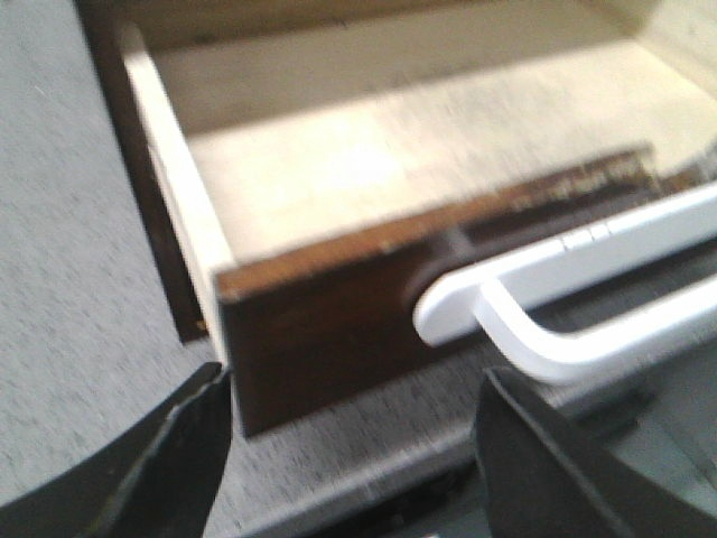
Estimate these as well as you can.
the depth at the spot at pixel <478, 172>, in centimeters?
Roughly 27.3 centimeters.

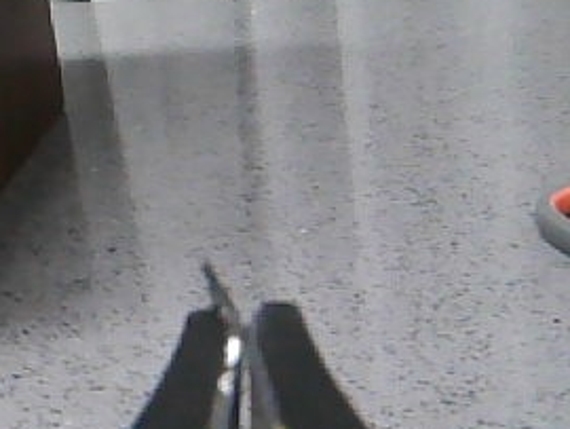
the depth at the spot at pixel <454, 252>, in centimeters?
Roughly 37.0 centimeters.

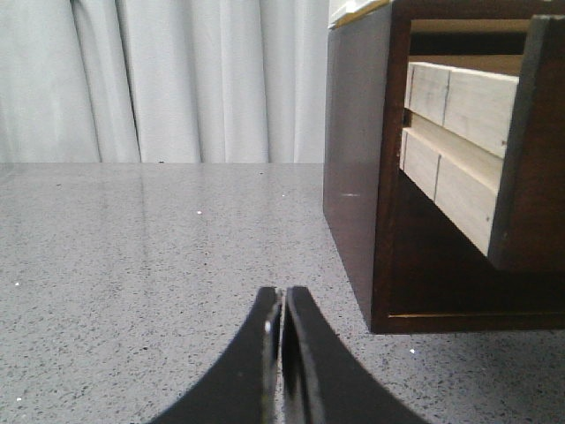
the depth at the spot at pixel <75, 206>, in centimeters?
Roughly 55.8 centimeters.

